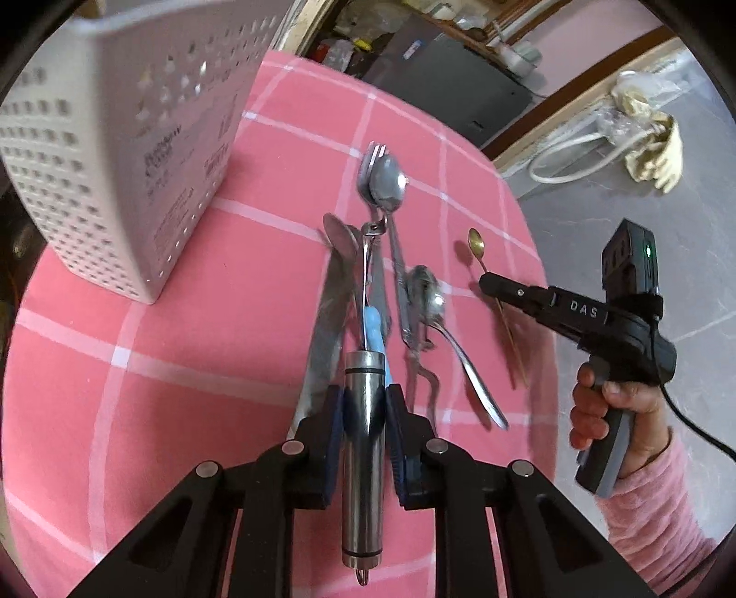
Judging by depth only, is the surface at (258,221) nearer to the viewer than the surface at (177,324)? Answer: nope
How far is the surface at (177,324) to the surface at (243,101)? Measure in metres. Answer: 0.121 m
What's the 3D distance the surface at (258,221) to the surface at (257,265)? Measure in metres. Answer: 0.032 m
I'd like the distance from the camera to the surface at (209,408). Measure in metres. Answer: 0.114 m
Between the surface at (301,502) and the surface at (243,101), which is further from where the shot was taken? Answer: the surface at (243,101)
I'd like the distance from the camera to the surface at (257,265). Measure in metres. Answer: 0.152 m
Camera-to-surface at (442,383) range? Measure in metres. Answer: 0.184 m
